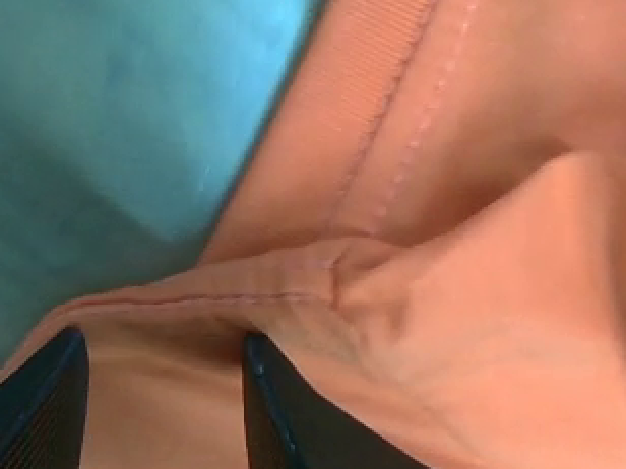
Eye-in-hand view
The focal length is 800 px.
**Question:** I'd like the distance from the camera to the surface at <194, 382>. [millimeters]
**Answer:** 157 mm

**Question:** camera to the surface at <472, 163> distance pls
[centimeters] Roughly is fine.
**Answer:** 16 cm

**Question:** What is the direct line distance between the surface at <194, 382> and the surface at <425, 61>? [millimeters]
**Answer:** 75 mm

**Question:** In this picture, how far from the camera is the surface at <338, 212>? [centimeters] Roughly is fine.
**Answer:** 15 cm

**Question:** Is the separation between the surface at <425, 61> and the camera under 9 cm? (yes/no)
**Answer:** No

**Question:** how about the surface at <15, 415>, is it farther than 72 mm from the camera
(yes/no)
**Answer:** Yes

